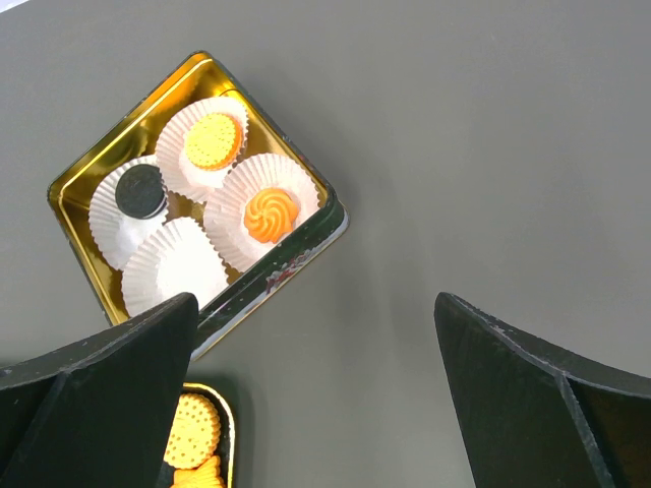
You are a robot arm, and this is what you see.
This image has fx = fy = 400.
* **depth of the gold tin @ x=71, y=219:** 12.2 in
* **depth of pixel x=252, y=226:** 11.6 in
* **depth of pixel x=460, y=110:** 11.4 in
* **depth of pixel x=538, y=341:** 3.8 in
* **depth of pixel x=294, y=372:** 11.0 in
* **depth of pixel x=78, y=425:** 3.0 in
